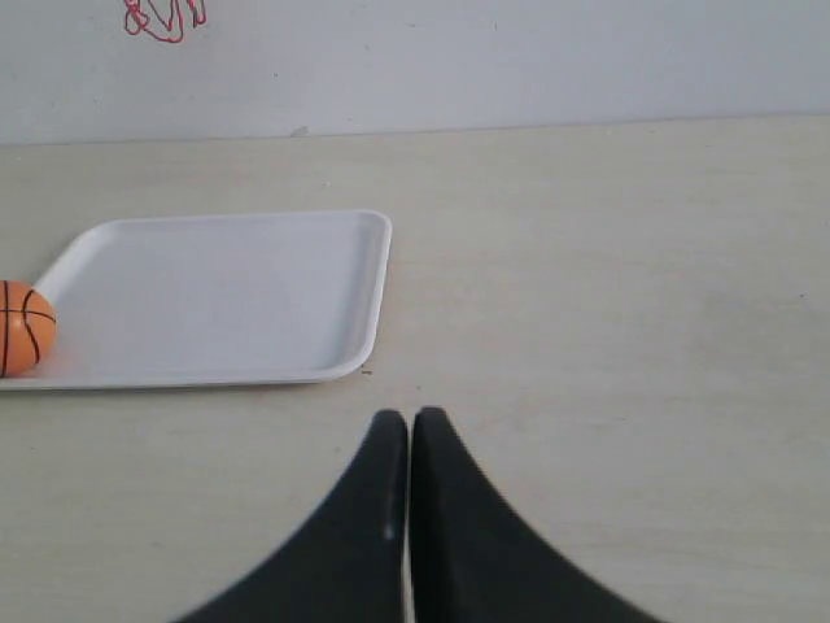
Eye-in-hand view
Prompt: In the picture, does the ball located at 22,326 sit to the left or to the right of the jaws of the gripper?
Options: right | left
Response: left

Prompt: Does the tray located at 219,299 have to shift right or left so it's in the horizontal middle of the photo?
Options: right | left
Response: right

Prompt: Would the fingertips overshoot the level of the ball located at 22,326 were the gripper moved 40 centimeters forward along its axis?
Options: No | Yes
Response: Yes

